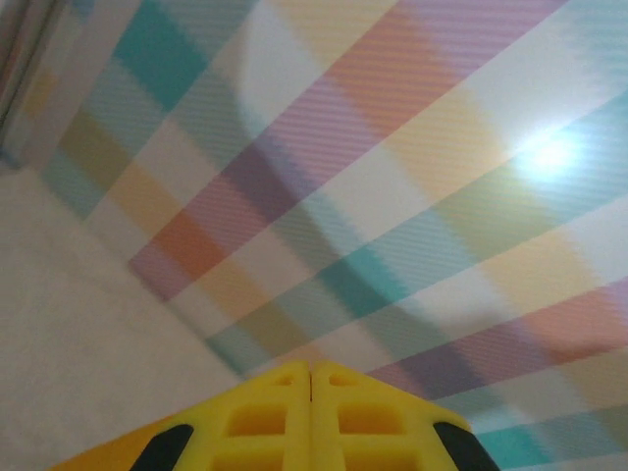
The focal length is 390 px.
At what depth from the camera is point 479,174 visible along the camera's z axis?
14.95 inches

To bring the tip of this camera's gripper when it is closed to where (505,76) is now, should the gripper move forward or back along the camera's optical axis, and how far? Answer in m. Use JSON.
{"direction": "forward", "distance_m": 0.239}

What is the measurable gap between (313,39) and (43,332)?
1.530 ft

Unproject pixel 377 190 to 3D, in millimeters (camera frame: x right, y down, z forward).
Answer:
(75, -50, 421)

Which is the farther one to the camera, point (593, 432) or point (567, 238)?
point (593, 432)

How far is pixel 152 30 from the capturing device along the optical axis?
1.321 feet

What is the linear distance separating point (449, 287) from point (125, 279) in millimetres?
467

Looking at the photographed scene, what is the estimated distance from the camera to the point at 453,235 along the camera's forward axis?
1.382 ft

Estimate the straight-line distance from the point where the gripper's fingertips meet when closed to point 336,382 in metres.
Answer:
0.01

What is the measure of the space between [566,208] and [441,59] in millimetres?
190

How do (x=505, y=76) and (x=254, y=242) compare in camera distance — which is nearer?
(x=505, y=76)

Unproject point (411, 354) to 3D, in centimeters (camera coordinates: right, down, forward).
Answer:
(14.1, 16.1, 52.6)

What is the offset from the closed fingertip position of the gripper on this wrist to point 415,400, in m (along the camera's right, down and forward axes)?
(0.019, -0.005, -0.023)

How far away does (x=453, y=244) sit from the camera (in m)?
0.43

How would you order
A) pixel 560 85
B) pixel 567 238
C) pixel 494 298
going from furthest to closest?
pixel 494 298
pixel 567 238
pixel 560 85

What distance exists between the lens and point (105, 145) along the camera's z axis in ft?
1.63

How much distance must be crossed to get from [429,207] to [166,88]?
320mm

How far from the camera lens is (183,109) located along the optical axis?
0.44 metres

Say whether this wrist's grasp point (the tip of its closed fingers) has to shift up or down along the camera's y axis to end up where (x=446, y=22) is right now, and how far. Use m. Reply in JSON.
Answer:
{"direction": "up", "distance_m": 0.217}

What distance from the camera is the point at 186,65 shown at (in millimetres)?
411

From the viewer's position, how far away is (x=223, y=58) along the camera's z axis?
15.59 inches

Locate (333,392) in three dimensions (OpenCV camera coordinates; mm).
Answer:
(5, 30, 74)

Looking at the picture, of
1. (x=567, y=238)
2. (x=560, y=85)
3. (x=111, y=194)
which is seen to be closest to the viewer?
(x=560, y=85)

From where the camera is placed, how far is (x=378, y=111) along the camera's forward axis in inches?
14.86

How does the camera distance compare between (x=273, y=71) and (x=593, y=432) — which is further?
(x=593, y=432)

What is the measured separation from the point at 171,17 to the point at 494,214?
1.274 ft

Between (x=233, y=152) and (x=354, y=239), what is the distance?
176 millimetres
